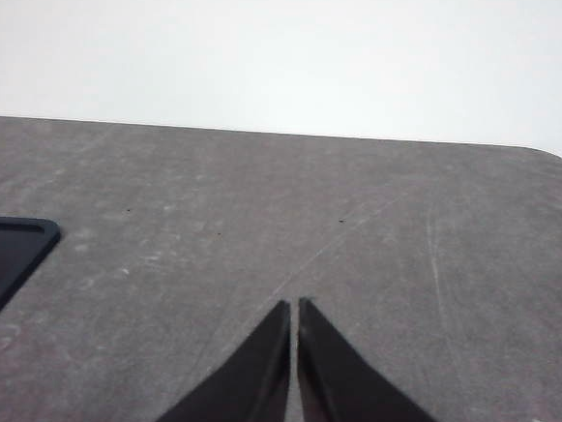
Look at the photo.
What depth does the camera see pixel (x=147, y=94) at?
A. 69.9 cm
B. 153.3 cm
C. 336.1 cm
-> A.
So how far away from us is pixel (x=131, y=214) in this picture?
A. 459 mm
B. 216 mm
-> A.
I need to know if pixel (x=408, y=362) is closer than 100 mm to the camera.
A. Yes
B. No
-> B.
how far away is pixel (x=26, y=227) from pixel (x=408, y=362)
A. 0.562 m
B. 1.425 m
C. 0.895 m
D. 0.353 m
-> D.
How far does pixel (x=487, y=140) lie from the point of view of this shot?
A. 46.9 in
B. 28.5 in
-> B.
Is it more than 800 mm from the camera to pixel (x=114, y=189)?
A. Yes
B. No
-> B.
